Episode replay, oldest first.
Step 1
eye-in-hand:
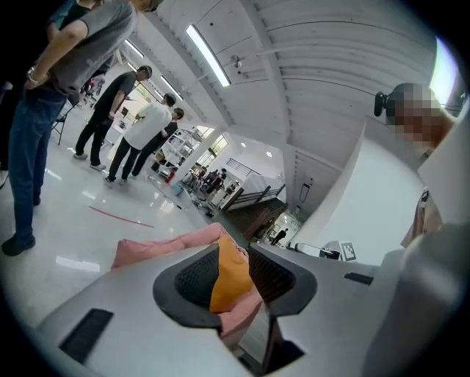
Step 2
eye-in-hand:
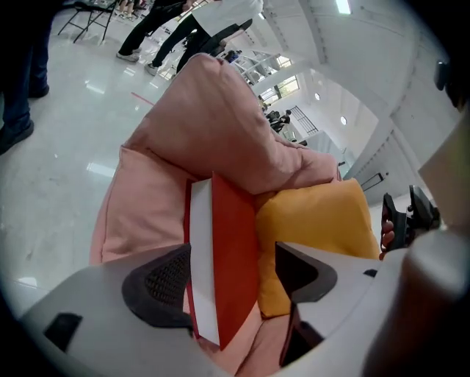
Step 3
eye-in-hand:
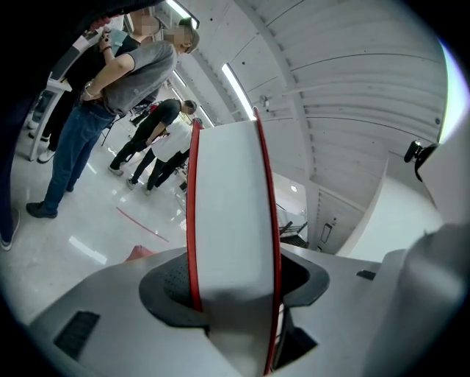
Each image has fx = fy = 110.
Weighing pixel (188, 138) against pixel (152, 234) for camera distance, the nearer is pixel (152, 234).
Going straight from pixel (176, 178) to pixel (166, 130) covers three hundred fourteen centimetres.
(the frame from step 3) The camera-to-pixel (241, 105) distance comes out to two hundred forty-nine centimetres.
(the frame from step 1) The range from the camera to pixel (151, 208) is one hundred seventy-one centimetres.
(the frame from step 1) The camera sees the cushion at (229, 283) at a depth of forty-eight centimetres.
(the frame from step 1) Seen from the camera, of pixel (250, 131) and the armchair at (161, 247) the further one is pixel (250, 131).
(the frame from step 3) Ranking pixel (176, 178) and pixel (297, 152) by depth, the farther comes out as pixel (176, 178).
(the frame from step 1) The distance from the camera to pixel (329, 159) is one hundred sixty-five centimetres.
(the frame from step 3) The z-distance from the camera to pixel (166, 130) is one hundred thirty-seven centimetres.
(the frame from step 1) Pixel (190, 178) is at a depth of three hundred eighty-two centimetres.
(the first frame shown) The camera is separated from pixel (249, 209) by five hundred sixteen centimetres.
